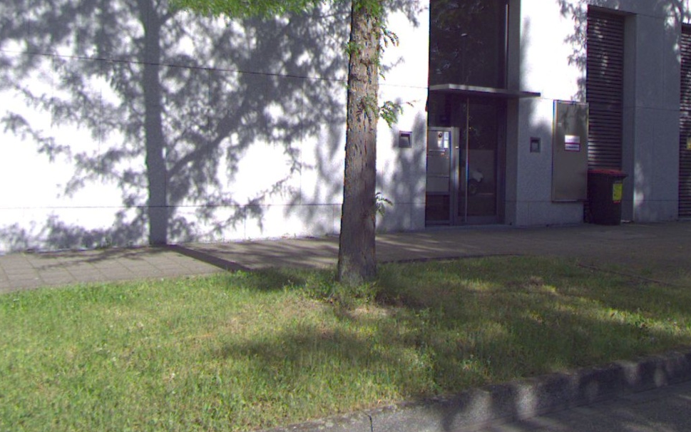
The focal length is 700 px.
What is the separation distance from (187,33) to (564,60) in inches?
300

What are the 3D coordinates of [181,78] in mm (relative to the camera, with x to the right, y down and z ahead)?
(-2316, -1867, 9793)

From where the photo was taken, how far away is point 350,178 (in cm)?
601

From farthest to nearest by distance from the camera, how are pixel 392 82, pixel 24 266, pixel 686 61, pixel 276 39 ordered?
pixel 686 61 → pixel 392 82 → pixel 276 39 → pixel 24 266

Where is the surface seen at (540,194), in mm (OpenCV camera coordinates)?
(3764, -409, 13506)

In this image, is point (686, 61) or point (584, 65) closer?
point (584, 65)

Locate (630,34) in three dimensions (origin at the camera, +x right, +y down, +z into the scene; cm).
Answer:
(601, -367, 1452)

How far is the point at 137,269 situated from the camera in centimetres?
750

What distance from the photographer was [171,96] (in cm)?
975

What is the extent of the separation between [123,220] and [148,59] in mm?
2146

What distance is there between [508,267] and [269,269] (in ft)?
9.19

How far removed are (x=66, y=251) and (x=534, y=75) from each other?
29.0ft

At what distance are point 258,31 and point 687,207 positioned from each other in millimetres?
11077

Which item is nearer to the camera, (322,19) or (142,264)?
(142,264)

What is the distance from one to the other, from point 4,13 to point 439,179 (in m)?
7.47

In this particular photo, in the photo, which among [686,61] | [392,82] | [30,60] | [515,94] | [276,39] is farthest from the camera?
[686,61]

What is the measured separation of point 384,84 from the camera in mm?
11487

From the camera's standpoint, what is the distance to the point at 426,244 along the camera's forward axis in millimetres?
9799

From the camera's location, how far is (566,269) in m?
8.28

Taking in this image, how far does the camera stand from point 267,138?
10.5 m

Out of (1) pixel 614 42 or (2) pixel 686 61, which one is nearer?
(1) pixel 614 42

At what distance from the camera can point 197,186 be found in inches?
396

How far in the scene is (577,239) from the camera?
35.5ft
